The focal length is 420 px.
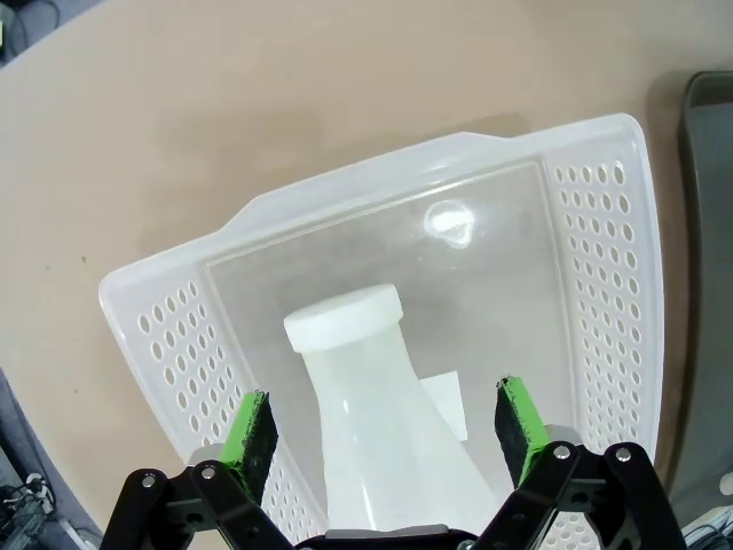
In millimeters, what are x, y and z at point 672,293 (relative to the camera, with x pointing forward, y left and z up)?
(214, -197, -8)

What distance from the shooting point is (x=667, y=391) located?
23.5cm

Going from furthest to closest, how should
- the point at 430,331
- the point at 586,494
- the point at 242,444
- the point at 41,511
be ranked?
1. the point at 41,511
2. the point at 430,331
3. the point at 242,444
4. the point at 586,494

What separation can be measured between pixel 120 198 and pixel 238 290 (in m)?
0.084

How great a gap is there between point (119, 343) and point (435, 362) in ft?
0.513

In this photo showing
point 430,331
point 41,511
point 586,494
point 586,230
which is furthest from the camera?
point 41,511

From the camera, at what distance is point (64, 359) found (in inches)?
8.60

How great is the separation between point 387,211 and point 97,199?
159mm

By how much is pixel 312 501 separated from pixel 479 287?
173mm

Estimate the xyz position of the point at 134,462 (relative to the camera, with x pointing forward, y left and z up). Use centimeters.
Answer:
(24.0, 16.1, -12.7)

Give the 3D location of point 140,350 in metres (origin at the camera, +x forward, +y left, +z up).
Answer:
(0.141, 0.086, -0.026)

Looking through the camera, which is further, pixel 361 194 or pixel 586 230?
pixel 586 230

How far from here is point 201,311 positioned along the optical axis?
0.196 metres

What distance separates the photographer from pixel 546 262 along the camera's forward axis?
206 mm

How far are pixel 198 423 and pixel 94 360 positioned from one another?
0.112m

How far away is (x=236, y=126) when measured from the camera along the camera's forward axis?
0.188 m

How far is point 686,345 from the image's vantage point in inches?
8.90

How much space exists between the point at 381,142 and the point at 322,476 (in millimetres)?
198

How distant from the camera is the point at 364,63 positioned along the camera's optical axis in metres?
0.181

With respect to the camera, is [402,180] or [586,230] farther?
[586,230]

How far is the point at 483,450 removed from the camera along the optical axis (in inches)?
9.36

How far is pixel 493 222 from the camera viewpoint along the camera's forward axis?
20.0 cm

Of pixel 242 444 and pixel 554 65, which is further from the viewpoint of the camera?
pixel 554 65
